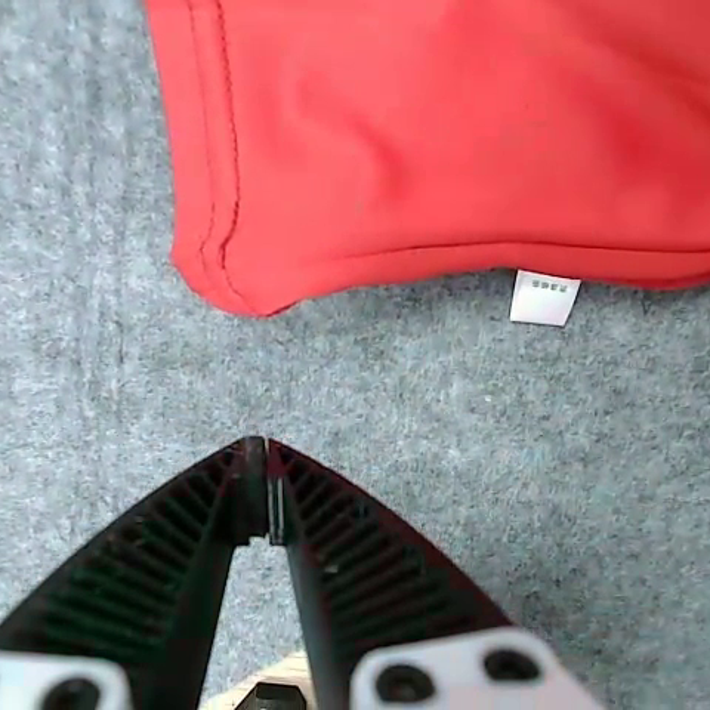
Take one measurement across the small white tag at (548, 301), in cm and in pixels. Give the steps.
Physical size ≈ 1.7 cm
Edge pixels: (512, 295), (573, 305)
Apparent size = sqrt((573 - 512)^2 + (305 - 295)^2) = 62 px
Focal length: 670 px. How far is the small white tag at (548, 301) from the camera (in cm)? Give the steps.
Depth = focal length * physical size / apparent size = 670 * 1.7 / 62 = 18.4 cm
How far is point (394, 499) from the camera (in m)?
0.199
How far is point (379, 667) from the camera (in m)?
0.073
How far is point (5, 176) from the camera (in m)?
0.175
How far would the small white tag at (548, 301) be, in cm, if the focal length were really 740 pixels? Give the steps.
Depth = focal length * physical size / apparent size = 740 * 1.7 / 62 = 20.3 cm
